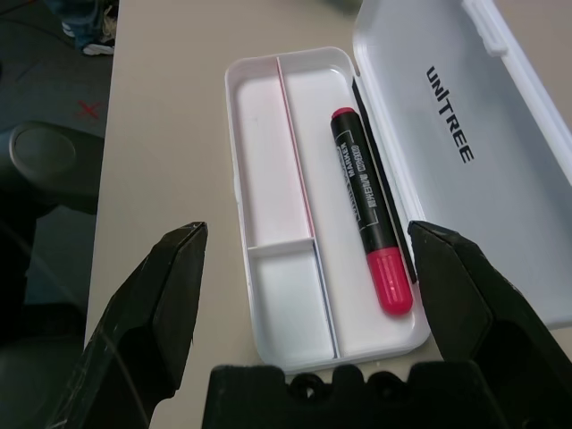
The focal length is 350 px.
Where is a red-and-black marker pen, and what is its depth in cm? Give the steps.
Location: (364, 189)
Edge pixels: (341, 108), (400, 314)
Apparent size = sqrt((400 - 341)^2 + (314 - 108)^2) = 214 px
True size ≈ 12.4 cm
Distance = focal length * true size / apparent size = 350 * 12.4 / 214 = 20.3 cm
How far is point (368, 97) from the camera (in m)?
0.223
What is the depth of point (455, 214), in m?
0.162
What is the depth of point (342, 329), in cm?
17.6
